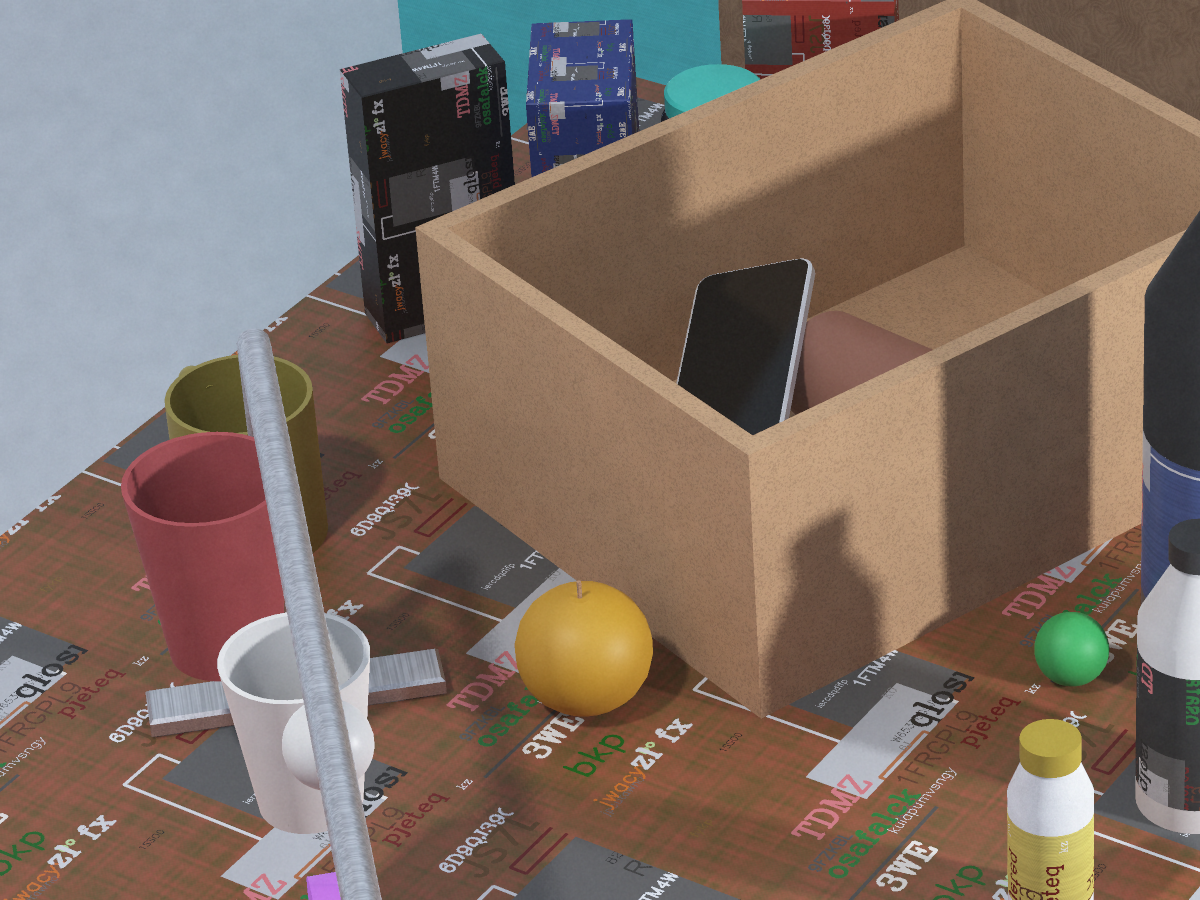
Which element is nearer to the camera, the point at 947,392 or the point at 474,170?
the point at 947,392

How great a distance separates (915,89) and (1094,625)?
1.426 ft

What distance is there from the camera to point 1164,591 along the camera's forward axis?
221.2 centimetres

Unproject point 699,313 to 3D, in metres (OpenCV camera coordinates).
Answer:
(0.058, -0.079, 2.571)

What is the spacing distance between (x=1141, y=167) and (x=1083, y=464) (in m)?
0.215

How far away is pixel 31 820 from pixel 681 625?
363 millimetres

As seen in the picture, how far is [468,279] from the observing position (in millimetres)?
2450

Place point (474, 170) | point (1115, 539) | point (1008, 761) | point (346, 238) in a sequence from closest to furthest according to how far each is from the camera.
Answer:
1. point (1008, 761)
2. point (1115, 539)
3. point (474, 170)
4. point (346, 238)

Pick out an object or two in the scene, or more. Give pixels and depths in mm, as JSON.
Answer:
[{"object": "bottle", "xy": [1050, 817], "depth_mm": 2165}, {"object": "box", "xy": [420, 160], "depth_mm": 2637}]

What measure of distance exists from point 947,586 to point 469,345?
0.984ft

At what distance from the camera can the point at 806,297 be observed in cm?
254.5

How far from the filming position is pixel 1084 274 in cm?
265.1

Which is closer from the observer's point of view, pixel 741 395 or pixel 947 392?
pixel 947 392

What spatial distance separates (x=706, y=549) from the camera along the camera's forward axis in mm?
2347

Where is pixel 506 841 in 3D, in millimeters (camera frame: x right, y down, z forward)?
(-48, 202, 2296)

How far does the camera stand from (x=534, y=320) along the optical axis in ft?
7.893

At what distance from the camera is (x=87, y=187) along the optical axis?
13.330 feet

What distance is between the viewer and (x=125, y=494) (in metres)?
2.253
